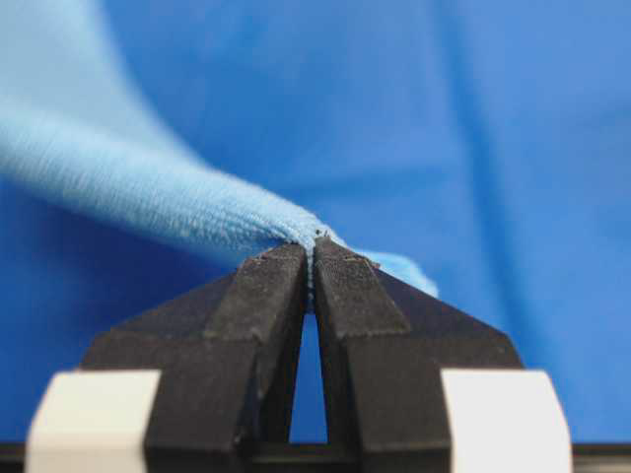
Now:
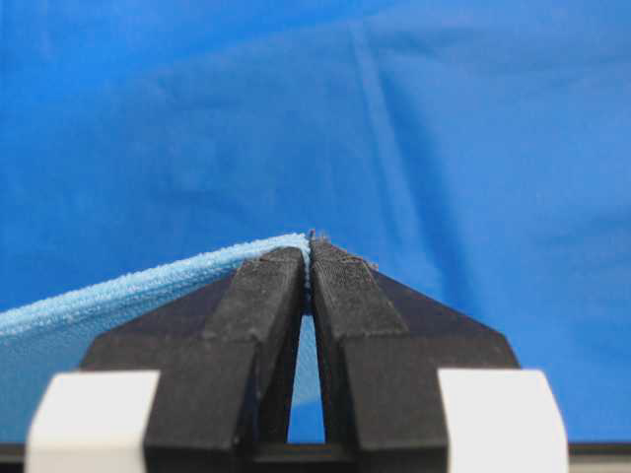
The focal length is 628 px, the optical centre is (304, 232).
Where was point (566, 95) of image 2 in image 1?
out of view
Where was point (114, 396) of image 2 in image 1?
on the gripper
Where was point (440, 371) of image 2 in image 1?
on the gripper
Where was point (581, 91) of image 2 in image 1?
out of view
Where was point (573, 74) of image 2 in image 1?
out of view
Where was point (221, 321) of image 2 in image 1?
on the gripper
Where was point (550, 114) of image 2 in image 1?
out of view
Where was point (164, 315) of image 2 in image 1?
on the gripper
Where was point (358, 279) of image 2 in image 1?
on the gripper
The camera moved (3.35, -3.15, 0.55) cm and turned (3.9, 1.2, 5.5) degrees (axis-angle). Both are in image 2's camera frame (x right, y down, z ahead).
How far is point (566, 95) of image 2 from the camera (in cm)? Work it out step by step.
Match in image 1: out of view, so can't triangulate
Depth by eye ≈ 35.1 cm
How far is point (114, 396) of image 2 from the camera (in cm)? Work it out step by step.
Match in image 1: it moves with the camera, so can't triangulate
Depth by eye ≈ 7.4 cm
